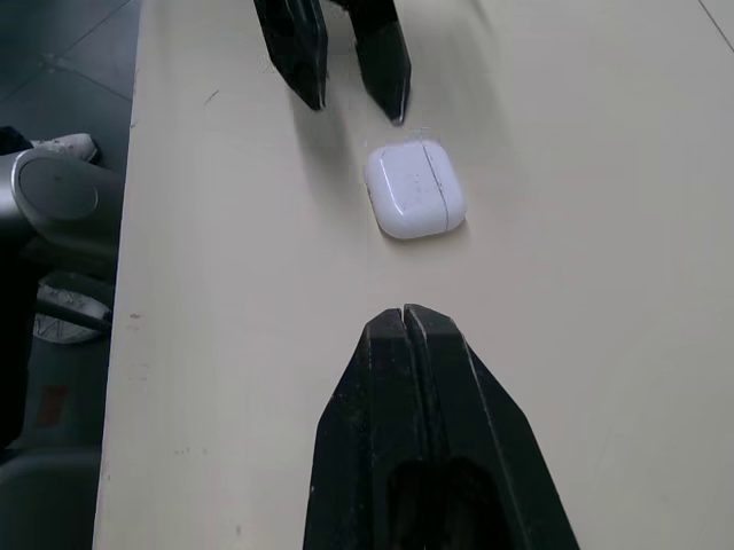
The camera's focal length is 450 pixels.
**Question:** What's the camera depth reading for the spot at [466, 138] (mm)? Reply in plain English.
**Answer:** Its depth is about 252 millimeters.

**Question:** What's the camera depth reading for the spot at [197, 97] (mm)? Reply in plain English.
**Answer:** Its depth is about 253 millimeters.

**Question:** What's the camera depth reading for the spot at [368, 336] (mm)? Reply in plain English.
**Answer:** Its depth is about 79 millimeters.

